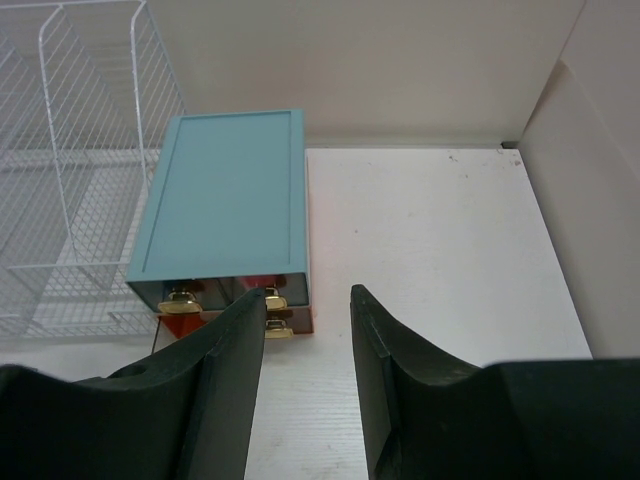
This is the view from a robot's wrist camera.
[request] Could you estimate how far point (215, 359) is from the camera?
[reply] 8.1 centimeters
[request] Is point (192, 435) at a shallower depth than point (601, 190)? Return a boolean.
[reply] true
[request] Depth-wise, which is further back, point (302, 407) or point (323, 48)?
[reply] point (323, 48)
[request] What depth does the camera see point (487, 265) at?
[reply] 51.6 centimeters
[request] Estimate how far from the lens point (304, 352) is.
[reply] 45.7 centimeters
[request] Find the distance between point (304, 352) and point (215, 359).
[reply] 38.9 centimeters
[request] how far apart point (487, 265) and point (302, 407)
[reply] 29.5 centimeters
